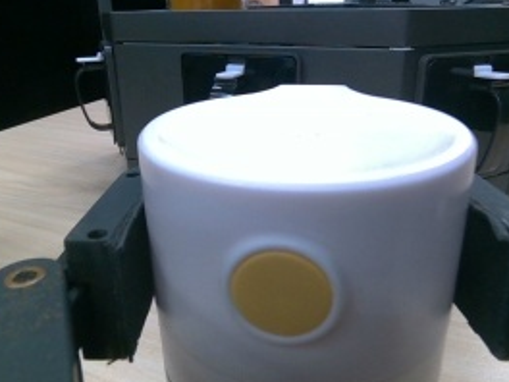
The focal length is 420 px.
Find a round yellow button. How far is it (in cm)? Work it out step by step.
Location: (307, 271)
Edges: (235, 269), (327, 315)
Apparent size = √((327 − 235)² + (315 − 269)²) = 103 px
Physical size ≈ 1.5 cm
Distance from the camera = focal length × physical size / apparent size = 420 × 1.5 / 103 = 6.1 cm
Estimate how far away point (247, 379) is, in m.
0.070
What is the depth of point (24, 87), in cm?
147.7
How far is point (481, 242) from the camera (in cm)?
7.6
